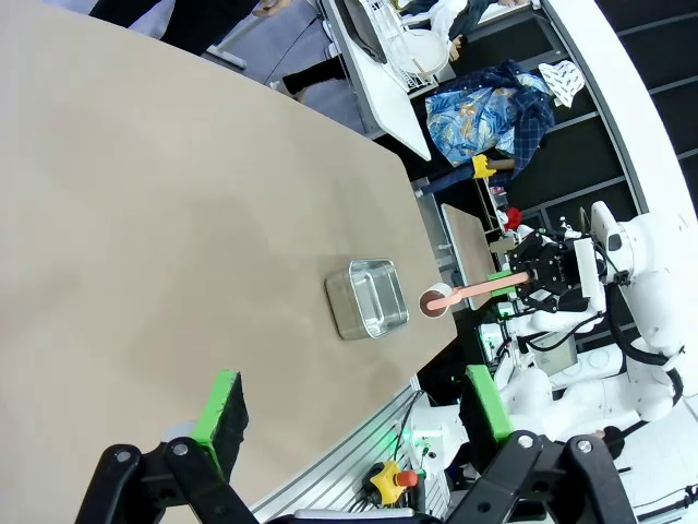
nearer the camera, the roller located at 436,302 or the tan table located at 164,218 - The tan table.
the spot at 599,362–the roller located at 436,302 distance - 163.8 in.
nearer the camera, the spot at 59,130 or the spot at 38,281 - The spot at 38,281.
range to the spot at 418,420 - 40.4 in.
